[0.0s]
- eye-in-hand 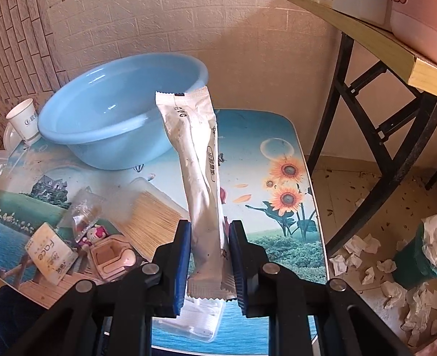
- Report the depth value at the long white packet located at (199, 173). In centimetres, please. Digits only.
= 12.9
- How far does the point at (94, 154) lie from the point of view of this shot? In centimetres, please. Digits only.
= 23.7
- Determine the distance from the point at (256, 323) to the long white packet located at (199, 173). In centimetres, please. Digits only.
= 14.1
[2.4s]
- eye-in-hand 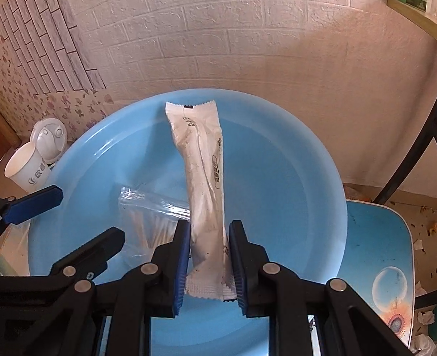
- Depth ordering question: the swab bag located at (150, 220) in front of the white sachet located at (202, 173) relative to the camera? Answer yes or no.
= No.
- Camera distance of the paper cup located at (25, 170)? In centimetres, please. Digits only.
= 22.7
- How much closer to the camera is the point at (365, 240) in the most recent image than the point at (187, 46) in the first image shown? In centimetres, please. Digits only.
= 44.5
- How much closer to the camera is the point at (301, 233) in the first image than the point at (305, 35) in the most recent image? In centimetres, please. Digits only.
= 18.5
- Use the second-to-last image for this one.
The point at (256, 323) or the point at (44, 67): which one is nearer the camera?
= point at (256, 323)
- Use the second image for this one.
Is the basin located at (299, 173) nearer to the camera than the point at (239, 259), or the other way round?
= point at (239, 259)
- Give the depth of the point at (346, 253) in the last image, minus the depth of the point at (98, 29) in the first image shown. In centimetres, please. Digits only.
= -38.7
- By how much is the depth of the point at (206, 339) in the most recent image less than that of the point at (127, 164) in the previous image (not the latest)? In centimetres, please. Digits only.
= 15.5
